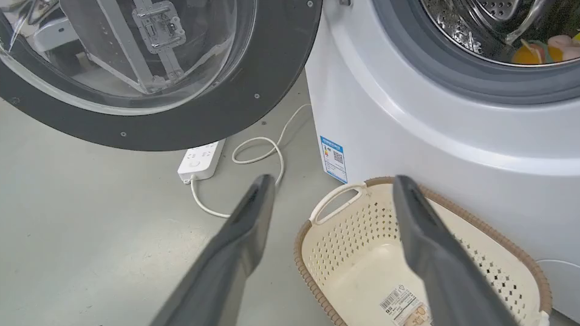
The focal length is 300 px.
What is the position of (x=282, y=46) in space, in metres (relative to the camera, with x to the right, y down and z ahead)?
(-0.010, -0.165, 0.428)

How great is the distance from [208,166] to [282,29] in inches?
20.53

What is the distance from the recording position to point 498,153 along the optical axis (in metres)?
0.34

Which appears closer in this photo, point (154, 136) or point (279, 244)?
point (154, 136)

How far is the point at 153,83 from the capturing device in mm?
371

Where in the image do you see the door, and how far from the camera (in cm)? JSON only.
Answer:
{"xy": [278, 85], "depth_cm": 46.3}

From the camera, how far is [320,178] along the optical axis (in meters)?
0.75

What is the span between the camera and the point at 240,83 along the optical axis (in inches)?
17.76

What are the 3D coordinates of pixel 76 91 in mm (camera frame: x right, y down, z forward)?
(-244, -82, 365)

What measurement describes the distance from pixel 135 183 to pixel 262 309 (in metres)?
0.58

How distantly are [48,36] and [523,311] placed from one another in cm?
63.8

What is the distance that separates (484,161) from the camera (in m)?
0.36

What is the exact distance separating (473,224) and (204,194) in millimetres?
634

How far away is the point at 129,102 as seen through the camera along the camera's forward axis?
37.6 centimetres

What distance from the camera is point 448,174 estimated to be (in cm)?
41.2

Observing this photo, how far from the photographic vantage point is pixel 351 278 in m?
0.52

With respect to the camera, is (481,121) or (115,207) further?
(115,207)

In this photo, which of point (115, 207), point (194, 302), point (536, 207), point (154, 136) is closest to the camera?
point (194, 302)
